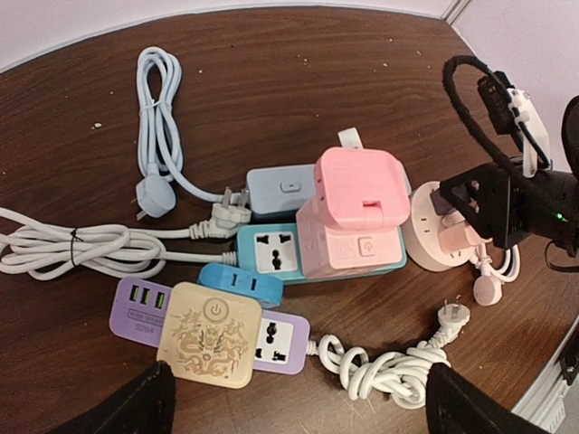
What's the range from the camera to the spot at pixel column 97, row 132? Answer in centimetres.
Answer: 27.2 cm
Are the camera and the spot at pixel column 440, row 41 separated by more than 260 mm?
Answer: yes
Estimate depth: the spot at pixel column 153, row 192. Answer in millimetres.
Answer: 235 mm
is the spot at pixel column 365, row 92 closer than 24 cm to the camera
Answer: no
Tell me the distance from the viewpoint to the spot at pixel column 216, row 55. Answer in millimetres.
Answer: 343 mm
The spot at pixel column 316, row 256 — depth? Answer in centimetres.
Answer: 21.9 cm
